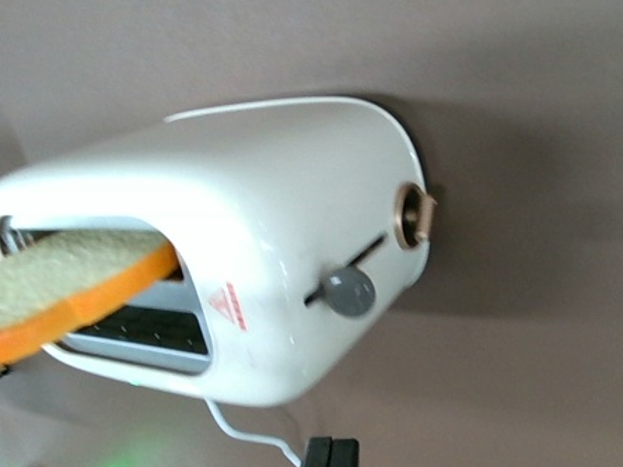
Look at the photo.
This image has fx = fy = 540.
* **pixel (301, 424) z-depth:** 504mm
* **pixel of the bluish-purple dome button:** no bluish-purple dome button in this image
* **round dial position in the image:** (412, 216)
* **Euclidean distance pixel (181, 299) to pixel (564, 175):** 216mm
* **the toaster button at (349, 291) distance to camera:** 228mm
